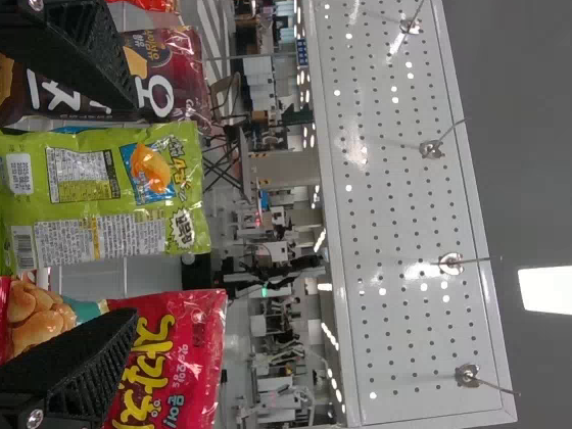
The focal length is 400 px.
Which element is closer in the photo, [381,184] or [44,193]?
[44,193]

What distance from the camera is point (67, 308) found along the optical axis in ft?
1.375

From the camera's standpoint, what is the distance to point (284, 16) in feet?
23.527

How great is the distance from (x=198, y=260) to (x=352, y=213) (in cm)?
374.6

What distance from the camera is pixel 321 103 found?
51.7 centimetres

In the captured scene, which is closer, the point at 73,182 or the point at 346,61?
the point at 73,182

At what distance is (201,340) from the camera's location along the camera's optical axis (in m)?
0.436

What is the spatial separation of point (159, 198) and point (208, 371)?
0.653 ft

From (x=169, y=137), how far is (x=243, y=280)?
411.6cm

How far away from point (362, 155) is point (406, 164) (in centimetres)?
5.6

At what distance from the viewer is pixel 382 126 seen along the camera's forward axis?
0.509 metres

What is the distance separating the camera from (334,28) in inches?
21.06

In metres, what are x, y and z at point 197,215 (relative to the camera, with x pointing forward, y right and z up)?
(0.513, -0.111, -0.001)

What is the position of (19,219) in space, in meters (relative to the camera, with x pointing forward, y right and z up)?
(0.404, -0.264, -0.005)

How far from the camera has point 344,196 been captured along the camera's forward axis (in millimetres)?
494

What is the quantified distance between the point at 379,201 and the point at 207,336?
25.3 centimetres

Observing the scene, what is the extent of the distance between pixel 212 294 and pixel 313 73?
1.012ft

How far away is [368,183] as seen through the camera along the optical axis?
0.496m

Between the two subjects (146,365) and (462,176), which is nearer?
(146,365)

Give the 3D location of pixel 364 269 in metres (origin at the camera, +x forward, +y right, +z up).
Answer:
(0.477, 0.093, -0.065)

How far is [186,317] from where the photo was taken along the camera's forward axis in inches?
17.33
